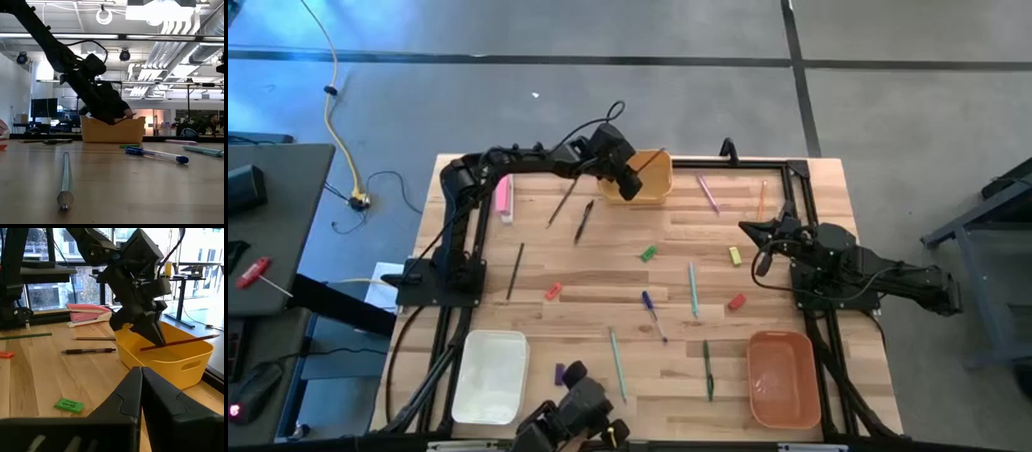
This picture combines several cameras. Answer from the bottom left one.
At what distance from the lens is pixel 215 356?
2.320m

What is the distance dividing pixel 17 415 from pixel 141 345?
319 mm

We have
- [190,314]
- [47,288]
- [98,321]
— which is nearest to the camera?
[98,321]

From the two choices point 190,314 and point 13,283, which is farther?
point 190,314

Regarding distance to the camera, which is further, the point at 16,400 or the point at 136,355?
the point at 136,355

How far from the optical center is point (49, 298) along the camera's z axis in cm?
341.9

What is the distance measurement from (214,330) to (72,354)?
3.041m

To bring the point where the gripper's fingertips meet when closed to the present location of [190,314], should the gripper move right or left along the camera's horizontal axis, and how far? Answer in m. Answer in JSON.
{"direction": "right", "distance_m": 1.495}

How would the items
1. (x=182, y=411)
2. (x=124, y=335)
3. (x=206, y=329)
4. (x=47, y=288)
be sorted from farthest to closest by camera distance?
(x=47, y=288) → (x=206, y=329) → (x=124, y=335) → (x=182, y=411)

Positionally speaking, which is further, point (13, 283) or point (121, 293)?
point (13, 283)

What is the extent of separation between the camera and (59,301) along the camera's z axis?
3.493 m

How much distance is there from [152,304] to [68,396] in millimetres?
259

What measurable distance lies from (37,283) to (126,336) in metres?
0.825

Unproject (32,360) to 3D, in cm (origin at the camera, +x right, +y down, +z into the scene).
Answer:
(-19.2, 5.0, 49.6)

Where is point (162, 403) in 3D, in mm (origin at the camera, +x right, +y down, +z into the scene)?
(17, 21, 66)

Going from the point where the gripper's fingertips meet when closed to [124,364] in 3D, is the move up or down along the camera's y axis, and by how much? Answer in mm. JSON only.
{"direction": "down", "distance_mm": 38}

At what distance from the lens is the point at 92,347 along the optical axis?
1.860 ft

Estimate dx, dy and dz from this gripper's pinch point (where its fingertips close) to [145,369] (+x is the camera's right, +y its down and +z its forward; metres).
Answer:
(0.000, -0.004, -0.008)

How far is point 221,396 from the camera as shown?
37.0 centimetres

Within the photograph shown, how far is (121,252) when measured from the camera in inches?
17.75

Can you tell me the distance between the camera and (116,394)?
0.072 metres

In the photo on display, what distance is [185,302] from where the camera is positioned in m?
4.258

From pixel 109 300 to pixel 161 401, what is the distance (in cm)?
369.2

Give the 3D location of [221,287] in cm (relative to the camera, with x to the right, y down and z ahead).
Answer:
(264.1, -126.5, 466.7)

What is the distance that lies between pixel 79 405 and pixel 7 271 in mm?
478

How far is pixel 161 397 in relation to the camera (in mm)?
70

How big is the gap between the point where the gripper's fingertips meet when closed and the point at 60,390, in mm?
316
